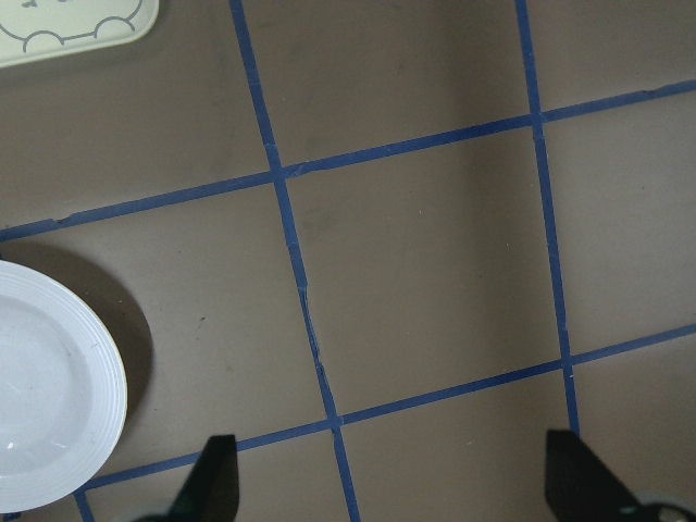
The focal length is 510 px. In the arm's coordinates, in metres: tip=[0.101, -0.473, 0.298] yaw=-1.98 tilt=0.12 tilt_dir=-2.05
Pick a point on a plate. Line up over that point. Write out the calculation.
Plate: pixel (61, 367)
Spot straight below the gripper: (326, 286)
Error right in the picture: about -0.231 m
Error up in the picture: about -0.062 m
Picture right, in the arm's axes = (cos(yaw), sin(yaw)) = (cos(-1.98), sin(-1.98)) = (-0.398, -0.917)
Picture up, in the arm's axes = (-sin(yaw), cos(yaw)) = (0.917, -0.398)
Move = error right * picture right + error up * picture up = -0.231 * (-0.398, -0.917) + (-0.062) * (0.917, -0.398) = (0.035, 0.237) m
New position = tip + move = (0.101, -0.473) + (0.035, 0.237) = (0.136, -0.236) m
Length of the move = sqrt(0.035^2 + 0.237^2) = 0.240 m
Lined up before the move (within 0.02 m)? 0.240 >= 0.02, so no
